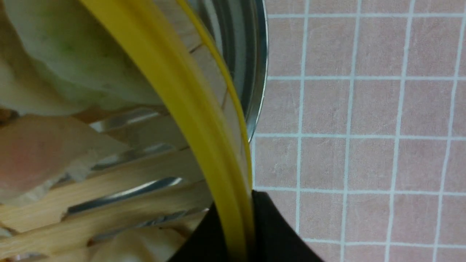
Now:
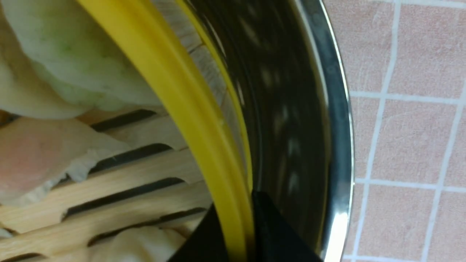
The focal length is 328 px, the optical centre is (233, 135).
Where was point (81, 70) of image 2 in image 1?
moved
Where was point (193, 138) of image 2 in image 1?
moved
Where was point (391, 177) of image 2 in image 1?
[315, 72]
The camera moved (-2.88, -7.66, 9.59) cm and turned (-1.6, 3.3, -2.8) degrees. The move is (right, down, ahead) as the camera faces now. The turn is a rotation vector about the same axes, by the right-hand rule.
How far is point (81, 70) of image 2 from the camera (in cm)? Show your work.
Match in image 1: it moved, so can't triangulate
Depth ≈ 10.0 cm
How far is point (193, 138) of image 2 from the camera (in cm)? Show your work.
Match in image 1: it moved, so can't triangulate
Depth ≈ 6.7 cm
